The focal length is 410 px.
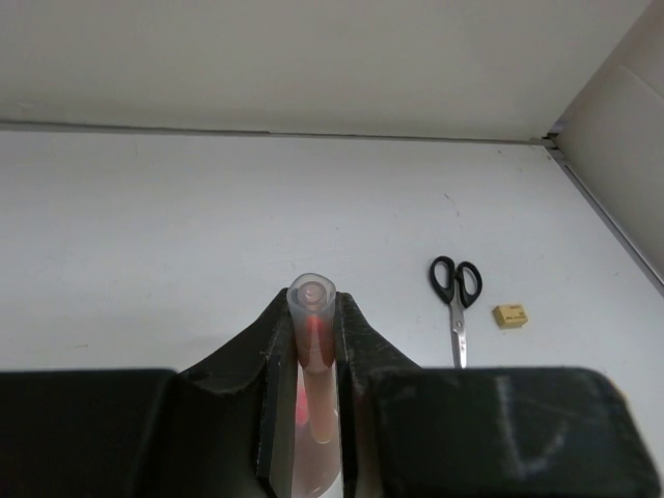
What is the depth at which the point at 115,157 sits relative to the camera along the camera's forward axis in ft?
1.517

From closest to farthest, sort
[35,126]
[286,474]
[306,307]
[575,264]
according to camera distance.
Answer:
[286,474] < [306,307] < [35,126] < [575,264]

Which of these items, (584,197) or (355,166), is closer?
(355,166)

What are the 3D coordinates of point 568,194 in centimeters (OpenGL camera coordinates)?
(37.1, 9.6, -64.1)

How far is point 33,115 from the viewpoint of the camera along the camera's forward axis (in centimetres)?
46.9

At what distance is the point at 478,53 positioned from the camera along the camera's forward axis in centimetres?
55.2

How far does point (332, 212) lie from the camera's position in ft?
1.614

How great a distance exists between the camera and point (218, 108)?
1.719 feet

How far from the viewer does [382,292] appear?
1.441 feet

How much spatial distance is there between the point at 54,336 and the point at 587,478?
0.395 metres

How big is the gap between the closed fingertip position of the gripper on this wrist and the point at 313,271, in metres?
0.283

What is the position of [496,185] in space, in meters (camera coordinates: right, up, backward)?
(0.242, 0.105, -0.607)

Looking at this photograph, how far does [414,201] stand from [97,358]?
15.65 inches

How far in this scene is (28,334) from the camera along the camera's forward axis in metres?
0.327

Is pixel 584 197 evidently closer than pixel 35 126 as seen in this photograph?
No

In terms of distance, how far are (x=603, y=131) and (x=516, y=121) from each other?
0.147 meters

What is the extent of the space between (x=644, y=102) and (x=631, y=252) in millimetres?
235

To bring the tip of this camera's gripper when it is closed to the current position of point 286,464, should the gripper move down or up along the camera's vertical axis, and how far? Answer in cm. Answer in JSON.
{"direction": "down", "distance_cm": 3.5}

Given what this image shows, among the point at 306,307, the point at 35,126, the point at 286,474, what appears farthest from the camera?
the point at 35,126

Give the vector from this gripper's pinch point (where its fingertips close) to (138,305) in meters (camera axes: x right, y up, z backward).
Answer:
(-0.171, -0.029, -0.215)

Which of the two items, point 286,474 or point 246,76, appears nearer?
point 286,474

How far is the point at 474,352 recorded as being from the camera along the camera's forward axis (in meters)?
0.422

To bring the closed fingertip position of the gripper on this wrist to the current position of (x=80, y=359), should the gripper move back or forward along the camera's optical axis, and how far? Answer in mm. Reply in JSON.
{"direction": "forward", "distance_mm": 176}

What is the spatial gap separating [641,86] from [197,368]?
0.786 meters

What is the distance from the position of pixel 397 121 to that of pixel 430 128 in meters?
0.061

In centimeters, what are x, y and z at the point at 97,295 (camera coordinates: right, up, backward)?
(-21.3, -3.6, -36.1)

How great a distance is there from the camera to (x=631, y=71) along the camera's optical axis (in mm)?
630
